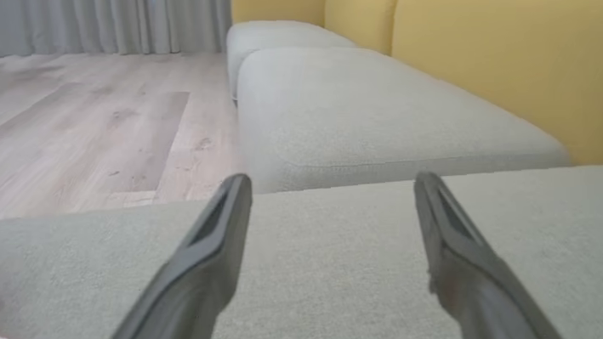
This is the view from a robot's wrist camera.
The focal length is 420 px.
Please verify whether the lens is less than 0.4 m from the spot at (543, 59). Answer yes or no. no
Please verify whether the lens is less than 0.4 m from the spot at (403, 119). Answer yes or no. no
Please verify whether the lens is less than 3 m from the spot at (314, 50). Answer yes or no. yes
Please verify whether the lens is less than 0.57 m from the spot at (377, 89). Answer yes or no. no
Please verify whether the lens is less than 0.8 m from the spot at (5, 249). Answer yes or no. yes
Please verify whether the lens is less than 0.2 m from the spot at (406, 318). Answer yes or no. no
